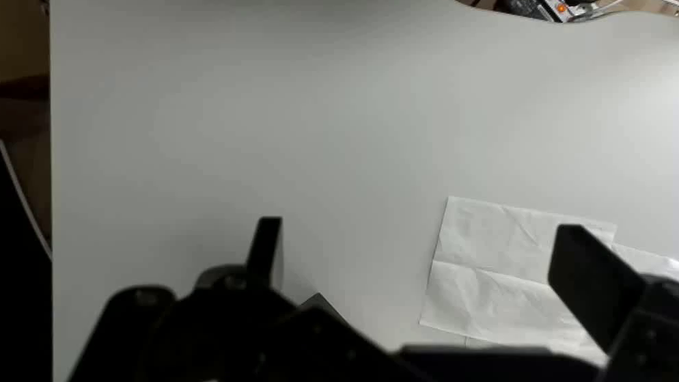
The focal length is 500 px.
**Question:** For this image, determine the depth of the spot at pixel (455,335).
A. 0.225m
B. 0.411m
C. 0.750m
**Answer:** C

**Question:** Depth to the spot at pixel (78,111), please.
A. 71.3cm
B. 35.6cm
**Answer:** A

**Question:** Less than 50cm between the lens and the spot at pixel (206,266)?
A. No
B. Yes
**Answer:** A

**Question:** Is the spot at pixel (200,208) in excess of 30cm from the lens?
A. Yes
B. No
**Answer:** A

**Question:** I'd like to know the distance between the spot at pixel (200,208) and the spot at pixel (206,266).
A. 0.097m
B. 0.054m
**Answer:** A

